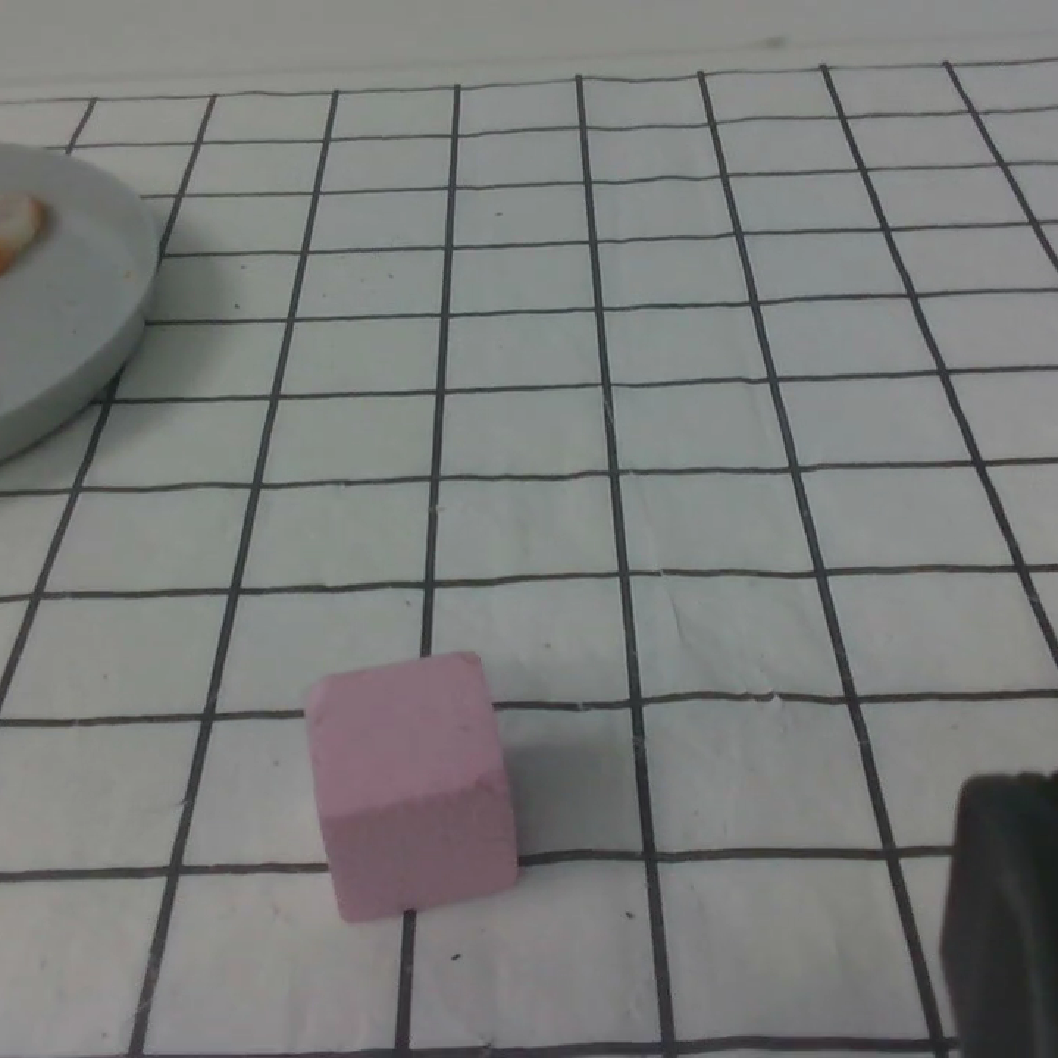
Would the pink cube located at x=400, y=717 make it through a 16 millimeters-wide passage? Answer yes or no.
no
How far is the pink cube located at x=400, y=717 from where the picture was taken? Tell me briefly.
Along the camera's viewing axis, the pink cube located at x=400, y=717 is 0.247 meters out.
